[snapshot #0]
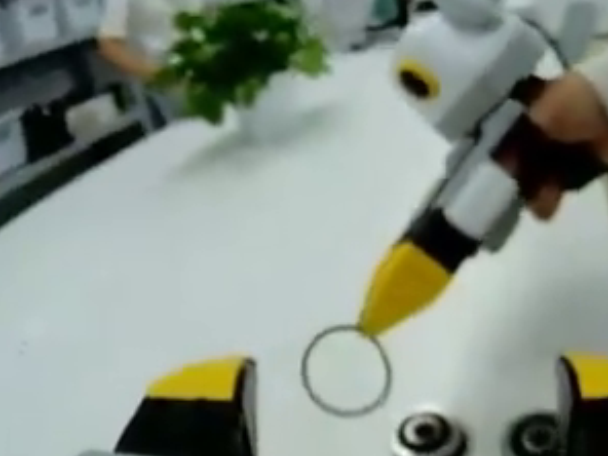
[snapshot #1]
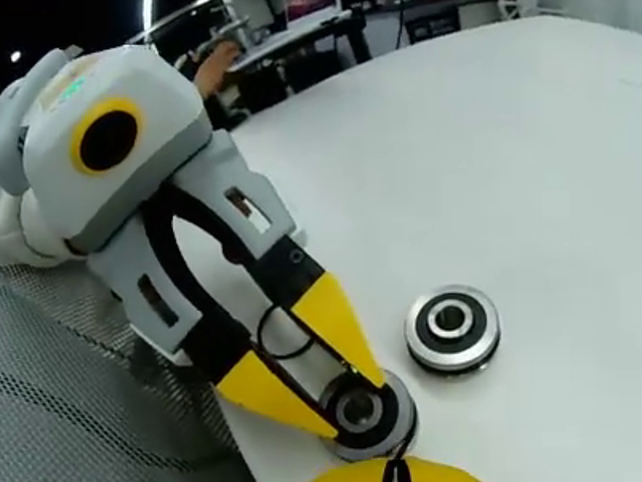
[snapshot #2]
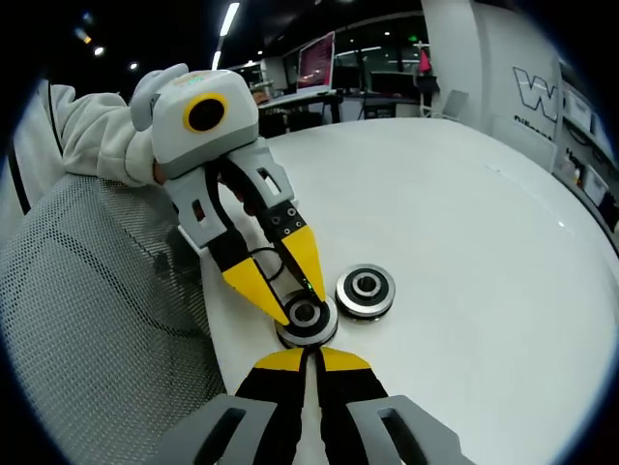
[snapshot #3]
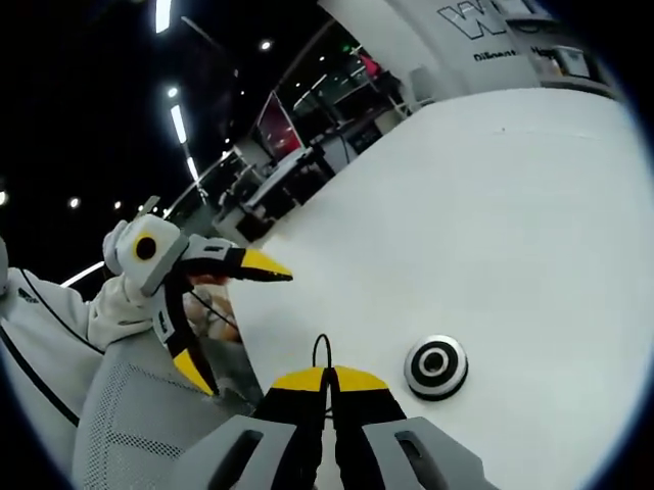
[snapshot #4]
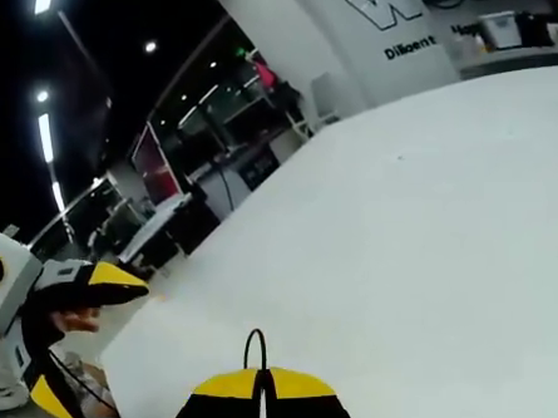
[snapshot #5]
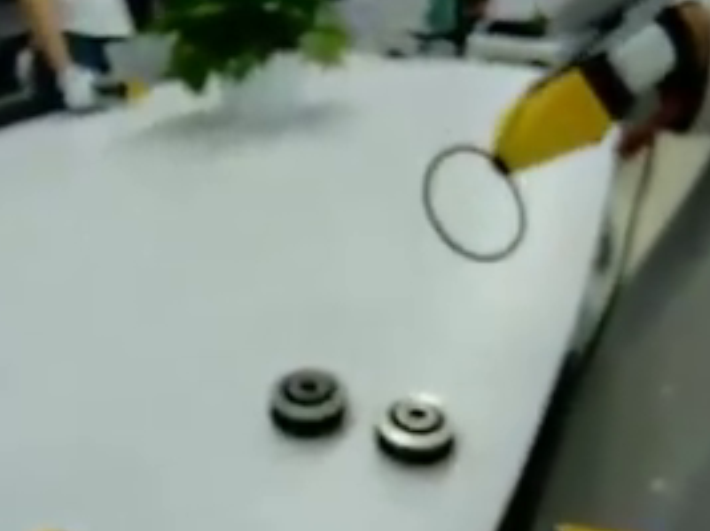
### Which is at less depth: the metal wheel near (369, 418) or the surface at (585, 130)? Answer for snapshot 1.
metal wheel near (369, 418)

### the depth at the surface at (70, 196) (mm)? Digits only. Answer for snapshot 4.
3556

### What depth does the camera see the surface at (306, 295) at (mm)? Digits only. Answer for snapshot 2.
135

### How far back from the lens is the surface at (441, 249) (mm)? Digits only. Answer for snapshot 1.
192

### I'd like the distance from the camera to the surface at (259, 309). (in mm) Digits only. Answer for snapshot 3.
335

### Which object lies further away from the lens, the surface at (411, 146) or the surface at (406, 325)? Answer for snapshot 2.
surface at (411, 146)

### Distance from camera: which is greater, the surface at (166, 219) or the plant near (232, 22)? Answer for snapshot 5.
plant near (232, 22)

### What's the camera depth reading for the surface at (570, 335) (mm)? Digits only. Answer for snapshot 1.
121

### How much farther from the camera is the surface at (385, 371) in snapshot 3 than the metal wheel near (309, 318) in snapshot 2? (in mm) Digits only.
20

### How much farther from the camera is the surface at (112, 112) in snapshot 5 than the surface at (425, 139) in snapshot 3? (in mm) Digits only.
678

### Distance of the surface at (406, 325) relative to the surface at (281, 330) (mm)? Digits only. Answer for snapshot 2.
88

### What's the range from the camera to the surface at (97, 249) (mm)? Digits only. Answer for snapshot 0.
630

